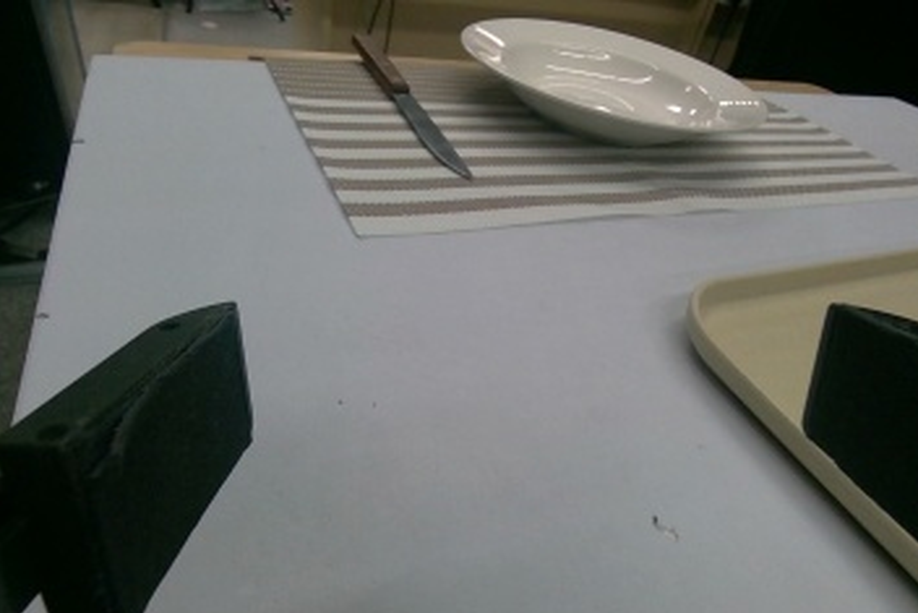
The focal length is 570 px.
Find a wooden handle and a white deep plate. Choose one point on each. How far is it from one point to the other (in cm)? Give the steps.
Wooden handle: at (392, 82), depth ≈ 36.0 cm
White deep plate: at (635, 95), depth ≈ 42.9 cm
Gap across the image ≈ 17.6 cm
Depth gap = 42.9 − 36.0 = 6.9 cm
Straight-line distance = √(gap across the image² + depth gap²) = √(17.6² + 6.9²) = 18.9 cm
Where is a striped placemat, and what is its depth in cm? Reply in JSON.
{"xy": [554, 176], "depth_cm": 31.5}
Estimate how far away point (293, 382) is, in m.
0.170
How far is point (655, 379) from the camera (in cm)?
19.8
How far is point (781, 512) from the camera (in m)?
0.162
